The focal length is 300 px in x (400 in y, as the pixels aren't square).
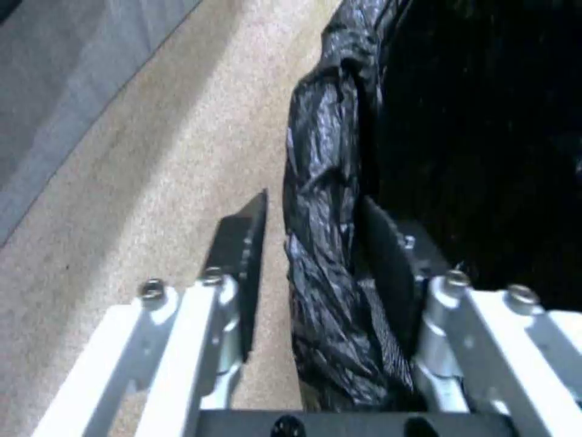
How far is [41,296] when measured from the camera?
0.364 metres

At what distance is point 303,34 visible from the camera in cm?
50.4

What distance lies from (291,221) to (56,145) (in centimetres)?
43.5

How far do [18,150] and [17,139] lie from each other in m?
0.011

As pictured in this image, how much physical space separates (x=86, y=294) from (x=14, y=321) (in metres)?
0.085

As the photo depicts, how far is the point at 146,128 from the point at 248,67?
17.5cm

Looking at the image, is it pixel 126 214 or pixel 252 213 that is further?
pixel 126 214

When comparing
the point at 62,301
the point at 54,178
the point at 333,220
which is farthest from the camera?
the point at 54,178

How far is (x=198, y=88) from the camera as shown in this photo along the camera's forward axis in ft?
1.537

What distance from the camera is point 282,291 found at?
0.366 m

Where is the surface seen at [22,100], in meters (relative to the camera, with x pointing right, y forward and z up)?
(-0.311, 0.340, 0.102)

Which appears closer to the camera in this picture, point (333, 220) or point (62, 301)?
point (333, 220)

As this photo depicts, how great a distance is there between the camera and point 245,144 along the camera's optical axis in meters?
0.434

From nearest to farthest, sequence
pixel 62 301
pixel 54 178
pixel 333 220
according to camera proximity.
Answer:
pixel 333 220 → pixel 62 301 → pixel 54 178

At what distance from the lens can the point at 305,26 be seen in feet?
1.675

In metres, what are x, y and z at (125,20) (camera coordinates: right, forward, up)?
(-0.233, 0.414, 0.209)

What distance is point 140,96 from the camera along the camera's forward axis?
1.517ft

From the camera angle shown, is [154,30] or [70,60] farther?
[154,30]

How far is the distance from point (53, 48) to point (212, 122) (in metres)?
0.196

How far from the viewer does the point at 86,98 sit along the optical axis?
40.8 centimetres

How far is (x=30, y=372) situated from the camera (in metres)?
0.337

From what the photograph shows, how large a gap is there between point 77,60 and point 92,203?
5.48 inches

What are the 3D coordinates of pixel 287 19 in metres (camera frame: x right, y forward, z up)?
(-0.005, 0.517, 0.261)
